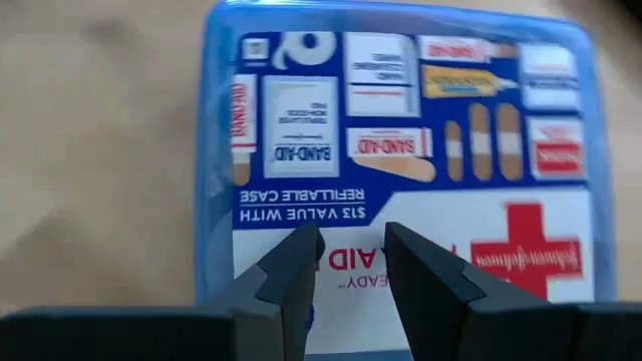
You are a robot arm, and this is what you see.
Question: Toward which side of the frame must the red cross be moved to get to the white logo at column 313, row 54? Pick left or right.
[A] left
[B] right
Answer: A

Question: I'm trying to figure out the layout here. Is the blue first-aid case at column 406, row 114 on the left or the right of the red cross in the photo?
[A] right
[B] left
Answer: B

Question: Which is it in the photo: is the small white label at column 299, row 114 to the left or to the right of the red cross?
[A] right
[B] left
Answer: B

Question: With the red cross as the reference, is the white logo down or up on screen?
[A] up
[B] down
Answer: A

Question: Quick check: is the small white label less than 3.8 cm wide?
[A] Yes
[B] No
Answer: A

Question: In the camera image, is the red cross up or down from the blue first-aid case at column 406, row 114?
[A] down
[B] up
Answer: A

